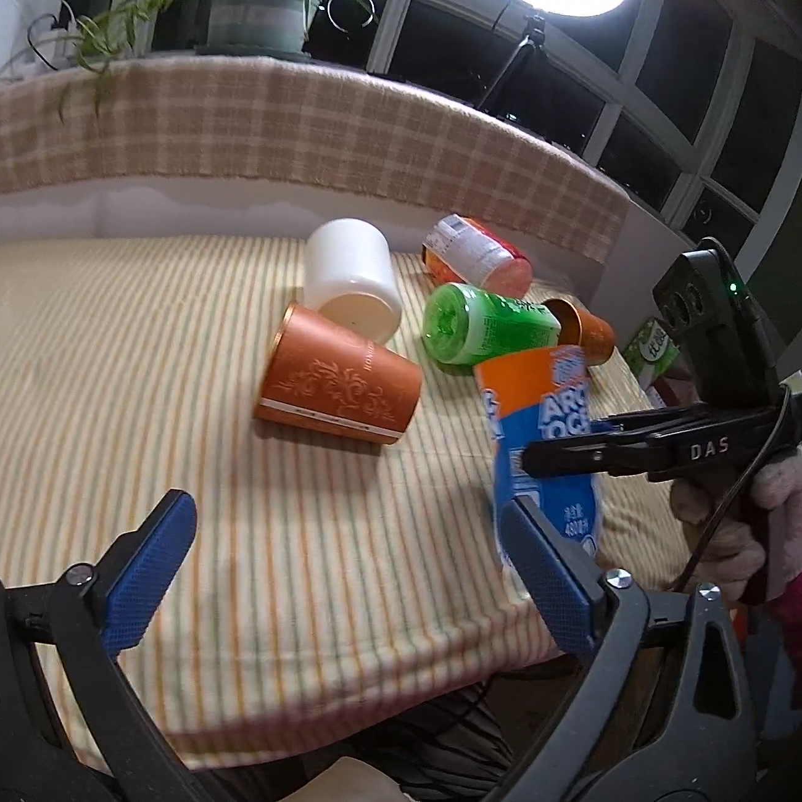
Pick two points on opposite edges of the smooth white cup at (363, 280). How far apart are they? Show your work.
True span ≈ 6.4 cm
Endpoints: (304, 278), (396, 282)
Span in pixels = √((396 − 304)² + (282 − 278)²) = 92 px
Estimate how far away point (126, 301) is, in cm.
27.1
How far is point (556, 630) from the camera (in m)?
0.067
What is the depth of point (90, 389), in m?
0.210
